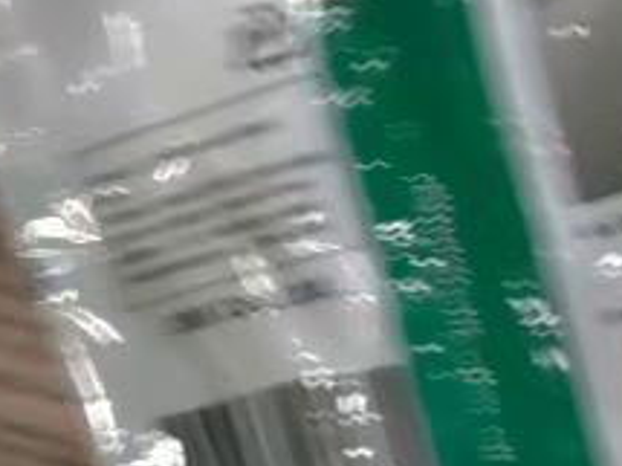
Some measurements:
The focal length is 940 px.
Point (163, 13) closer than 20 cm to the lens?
Yes
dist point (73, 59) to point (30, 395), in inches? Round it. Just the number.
2
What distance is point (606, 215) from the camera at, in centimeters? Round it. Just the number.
12
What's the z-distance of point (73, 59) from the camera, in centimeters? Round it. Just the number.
13
